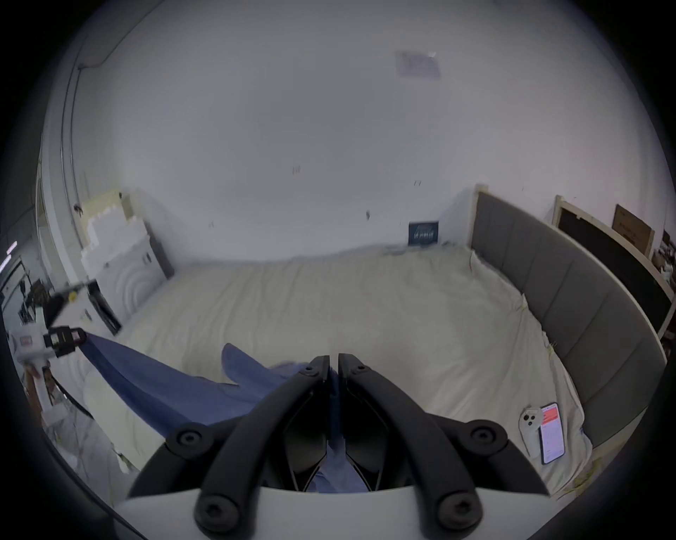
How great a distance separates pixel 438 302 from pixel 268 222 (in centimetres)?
94.7

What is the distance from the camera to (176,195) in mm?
987

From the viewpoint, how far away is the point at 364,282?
83.6 cm

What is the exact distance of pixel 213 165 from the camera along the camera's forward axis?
35.37 inches

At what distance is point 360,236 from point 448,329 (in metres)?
0.693

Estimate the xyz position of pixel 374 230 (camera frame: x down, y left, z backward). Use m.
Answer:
(-0.217, -0.194, -1.065)

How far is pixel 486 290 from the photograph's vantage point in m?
0.636

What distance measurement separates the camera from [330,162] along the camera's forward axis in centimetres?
89.3

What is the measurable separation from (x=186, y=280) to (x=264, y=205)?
717mm

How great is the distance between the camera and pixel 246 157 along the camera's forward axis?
0.882 meters

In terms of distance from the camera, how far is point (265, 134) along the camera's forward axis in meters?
0.820

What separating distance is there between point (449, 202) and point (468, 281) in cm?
48.2

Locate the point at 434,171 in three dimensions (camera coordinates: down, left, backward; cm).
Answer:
(-51.0, -49.1, -86.9)

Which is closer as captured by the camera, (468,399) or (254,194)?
(468,399)

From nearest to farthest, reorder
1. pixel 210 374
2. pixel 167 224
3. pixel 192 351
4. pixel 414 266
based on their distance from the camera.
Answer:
pixel 210 374, pixel 192 351, pixel 414 266, pixel 167 224

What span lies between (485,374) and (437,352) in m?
0.158

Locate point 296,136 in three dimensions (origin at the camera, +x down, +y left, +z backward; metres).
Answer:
(-0.659, 0.203, -0.826)

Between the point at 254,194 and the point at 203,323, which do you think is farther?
the point at 254,194

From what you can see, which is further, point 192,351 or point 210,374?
point 192,351

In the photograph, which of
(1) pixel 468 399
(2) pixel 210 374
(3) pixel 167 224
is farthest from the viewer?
(3) pixel 167 224

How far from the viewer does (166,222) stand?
1.090m

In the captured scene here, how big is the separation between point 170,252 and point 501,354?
6.594ft

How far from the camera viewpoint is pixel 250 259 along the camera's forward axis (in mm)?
1206
